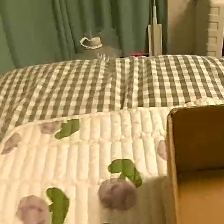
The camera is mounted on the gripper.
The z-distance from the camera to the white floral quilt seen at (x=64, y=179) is 30.2 cm.
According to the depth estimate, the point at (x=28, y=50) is 161.1 cm from the camera.
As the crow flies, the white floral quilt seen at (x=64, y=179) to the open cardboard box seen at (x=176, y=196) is 17.3 cm.
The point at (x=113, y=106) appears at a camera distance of 39.9 cm.
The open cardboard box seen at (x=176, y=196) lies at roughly 16.6 cm from the camera.
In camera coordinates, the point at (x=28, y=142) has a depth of 34.9 cm.
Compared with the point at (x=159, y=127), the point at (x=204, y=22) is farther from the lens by 123.2 cm.
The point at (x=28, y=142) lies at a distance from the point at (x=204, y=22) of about 156.4 cm.
